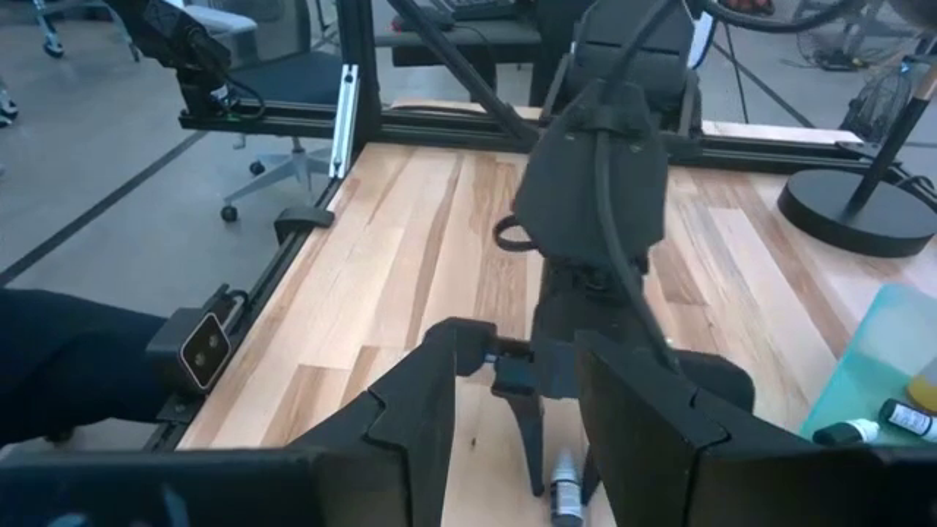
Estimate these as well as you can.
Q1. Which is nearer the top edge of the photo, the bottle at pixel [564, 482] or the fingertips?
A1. the fingertips

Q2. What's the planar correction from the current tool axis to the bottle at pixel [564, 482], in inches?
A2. 1.9 inches right, 6.9 inches down

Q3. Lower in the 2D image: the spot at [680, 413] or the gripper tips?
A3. the spot at [680, 413]

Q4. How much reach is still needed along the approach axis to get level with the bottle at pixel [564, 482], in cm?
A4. 13.5 centimeters

